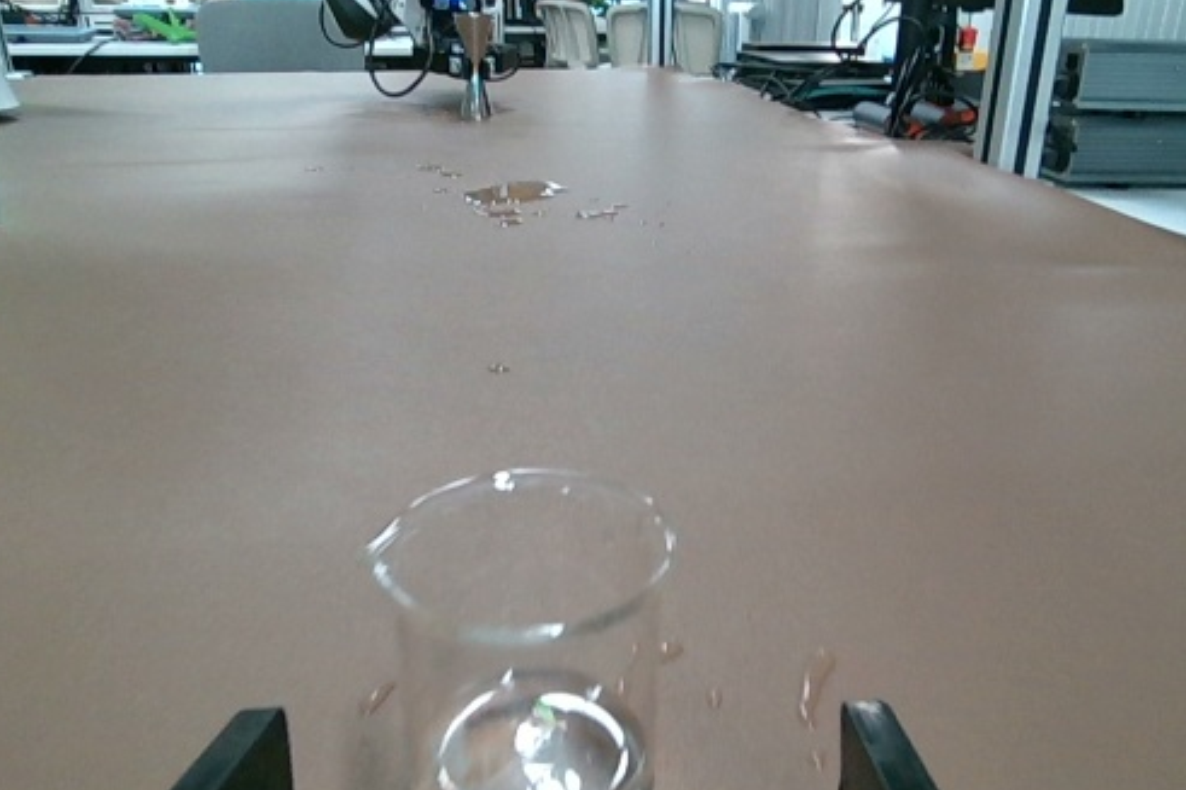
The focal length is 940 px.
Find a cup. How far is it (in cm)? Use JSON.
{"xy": [520, 576], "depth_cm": 24.8}
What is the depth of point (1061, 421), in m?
0.342
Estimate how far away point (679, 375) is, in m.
0.380
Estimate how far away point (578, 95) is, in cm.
138.0
